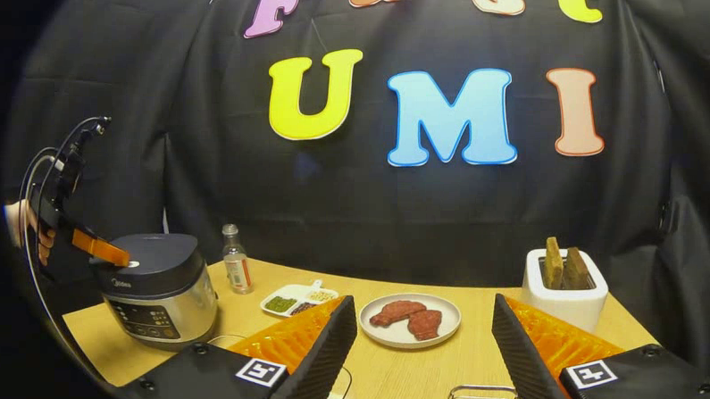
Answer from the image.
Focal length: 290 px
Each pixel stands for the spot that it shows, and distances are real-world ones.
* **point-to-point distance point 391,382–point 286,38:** 1085 millimeters
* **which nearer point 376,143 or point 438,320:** point 438,320
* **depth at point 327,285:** 753 millimeters
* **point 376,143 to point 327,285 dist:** 464 millimeters
